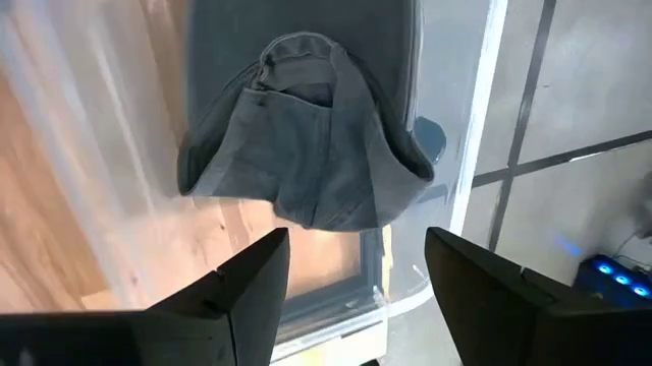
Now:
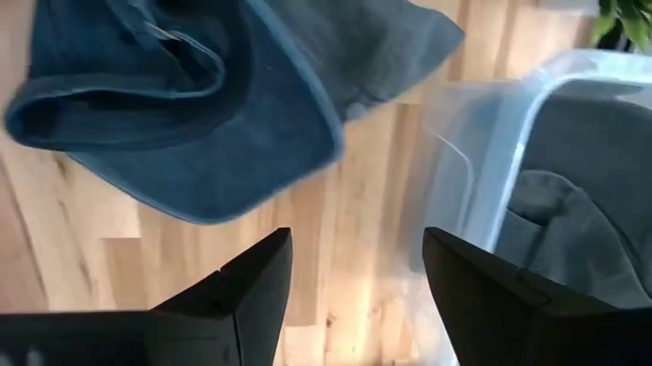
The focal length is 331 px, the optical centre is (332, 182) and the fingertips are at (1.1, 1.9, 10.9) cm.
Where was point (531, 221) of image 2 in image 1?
[315, 103]
